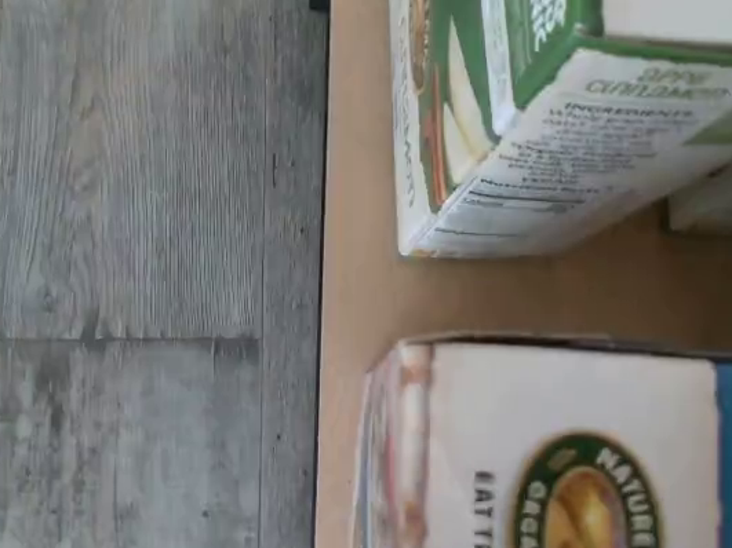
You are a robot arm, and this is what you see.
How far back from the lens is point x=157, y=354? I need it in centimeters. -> 39.5 cm.
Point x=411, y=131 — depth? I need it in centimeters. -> 27.6 cm.
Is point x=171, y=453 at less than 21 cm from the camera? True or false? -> False.
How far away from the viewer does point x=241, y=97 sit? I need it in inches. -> 16.5 in.
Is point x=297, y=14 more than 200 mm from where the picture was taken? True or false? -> True.
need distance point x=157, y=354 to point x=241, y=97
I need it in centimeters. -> 13.4 cm.
